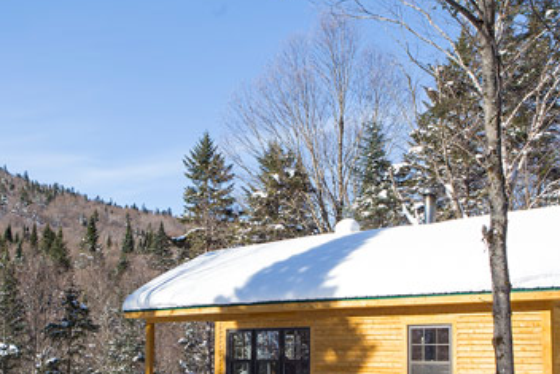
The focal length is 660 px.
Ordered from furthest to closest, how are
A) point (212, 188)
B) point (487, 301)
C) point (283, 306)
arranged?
point (212, 188) > point (283, 306) > point (487, 301)

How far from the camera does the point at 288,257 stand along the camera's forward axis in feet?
48.4

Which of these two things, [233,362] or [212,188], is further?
[212,188]

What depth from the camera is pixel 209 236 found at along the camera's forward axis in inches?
1202

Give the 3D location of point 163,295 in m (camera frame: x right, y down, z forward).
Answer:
(-2.63, 2.43, 14.66)

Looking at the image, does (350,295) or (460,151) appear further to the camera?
(460,151)

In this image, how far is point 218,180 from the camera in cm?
3201

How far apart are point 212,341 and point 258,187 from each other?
948 centimetres

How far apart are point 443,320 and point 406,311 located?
651 mm

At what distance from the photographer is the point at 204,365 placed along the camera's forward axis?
3571 cm

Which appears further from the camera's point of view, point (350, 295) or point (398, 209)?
point (398, 209)

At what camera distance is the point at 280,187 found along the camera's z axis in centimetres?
2618

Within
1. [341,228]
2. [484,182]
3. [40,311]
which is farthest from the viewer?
[40,311]

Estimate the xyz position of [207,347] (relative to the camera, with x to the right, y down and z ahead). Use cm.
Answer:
(-359, 798, 3238)

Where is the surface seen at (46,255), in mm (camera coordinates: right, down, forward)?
(-21295, 6228, 58902)

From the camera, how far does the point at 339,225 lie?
1621 cm

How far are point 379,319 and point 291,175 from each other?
14.2m

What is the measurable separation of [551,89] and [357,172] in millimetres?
9487

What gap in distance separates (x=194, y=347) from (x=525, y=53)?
84.2ft

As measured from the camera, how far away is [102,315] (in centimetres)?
4260

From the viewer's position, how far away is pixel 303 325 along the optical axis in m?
13.0

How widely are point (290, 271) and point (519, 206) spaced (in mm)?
15479

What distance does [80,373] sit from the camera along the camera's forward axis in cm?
3060
